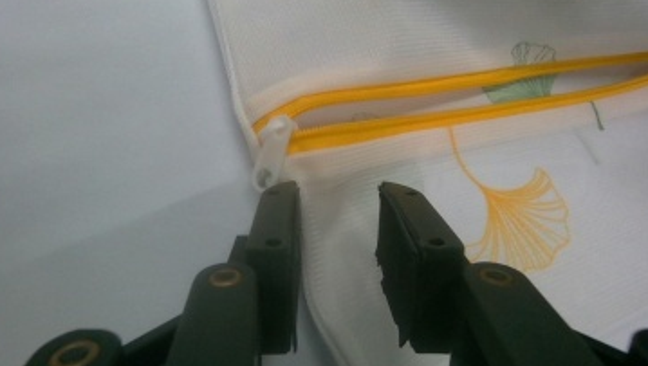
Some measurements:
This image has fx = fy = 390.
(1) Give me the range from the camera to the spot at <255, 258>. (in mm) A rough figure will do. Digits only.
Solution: 72
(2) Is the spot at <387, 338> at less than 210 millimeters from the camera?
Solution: yes
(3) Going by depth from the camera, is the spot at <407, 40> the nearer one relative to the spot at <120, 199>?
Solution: no
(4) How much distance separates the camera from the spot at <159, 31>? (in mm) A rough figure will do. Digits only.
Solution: 128
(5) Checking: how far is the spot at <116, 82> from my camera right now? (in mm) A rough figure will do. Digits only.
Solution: 117
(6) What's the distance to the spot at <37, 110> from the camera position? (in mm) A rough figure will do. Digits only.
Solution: 106
